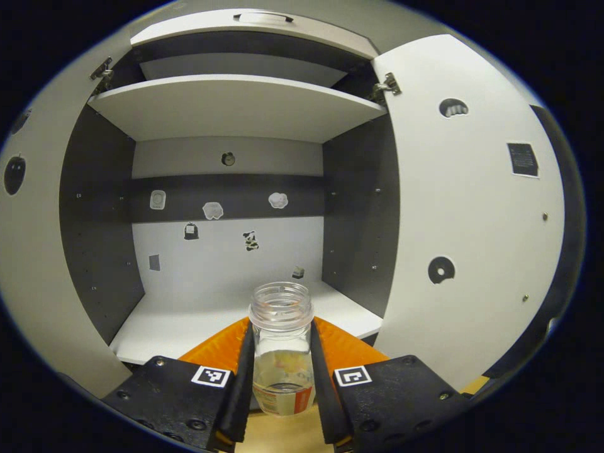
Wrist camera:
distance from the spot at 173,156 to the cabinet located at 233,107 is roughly 207 mm
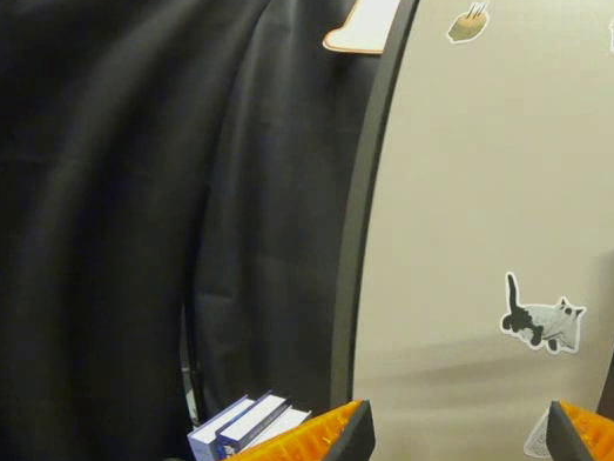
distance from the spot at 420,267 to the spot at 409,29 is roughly 235 mm
